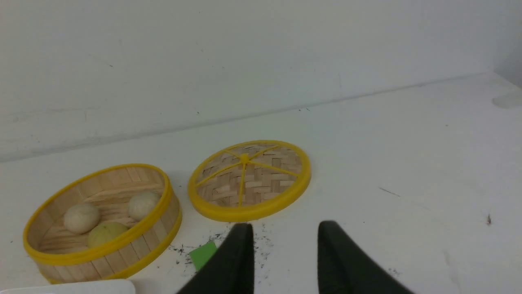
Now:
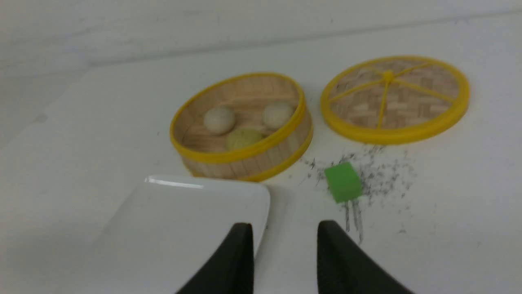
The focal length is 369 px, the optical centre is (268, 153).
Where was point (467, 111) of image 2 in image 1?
[310, 183]
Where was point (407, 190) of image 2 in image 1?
[265, 260]
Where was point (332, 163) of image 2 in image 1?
[200, 246]
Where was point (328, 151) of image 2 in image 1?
[196, 234]
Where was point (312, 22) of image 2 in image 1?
[178, 115]
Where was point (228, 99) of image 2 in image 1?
[93, 194]
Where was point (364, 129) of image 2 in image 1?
[227, 208]
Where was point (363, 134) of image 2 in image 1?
[226, 214]
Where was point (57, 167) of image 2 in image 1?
out of view
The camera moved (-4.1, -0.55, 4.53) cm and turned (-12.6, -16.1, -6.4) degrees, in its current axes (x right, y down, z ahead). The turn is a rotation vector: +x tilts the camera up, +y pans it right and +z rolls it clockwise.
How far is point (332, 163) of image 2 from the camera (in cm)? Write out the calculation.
Same point in image 1: (200, 246)
Lens distortion: small
Corrected for the turn = (200, 246) rotated by (12.6, 16.1, 6.4) degrees = (300, 160)
Disparity in x = 300 - 332 = -32 px
Pixels from centre = 300 - 268 = 32 px
Depth = (focal length · move right - pixels from centre · move ahead) / disparity = (369 · (-4.1) - 32 · 4.53) / (-32) = (-1512.9 - 144.96) / (-32) = -1657.86 / (-32) = 51.8 cm
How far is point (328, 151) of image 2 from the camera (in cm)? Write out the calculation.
Same point in image 1: (196, 234)
Lens distortion: small
Corrected for the turn = (196, 234) rotated by (12.6, 16.1, 6.4) degrees = (298, 148)
Disparity in x = 298 - 328 = -30 px
Pixels from centre = 298 - 268 = 30 px
Depth = (focal length · move right - pixels from centre · move ahead) / disparity = (369 · (-4.1) - 30 · 4.53) / (-30) = (-1512.9 - 135.9) / (-30) = -1648.8 / (-30) = 55.0 cm
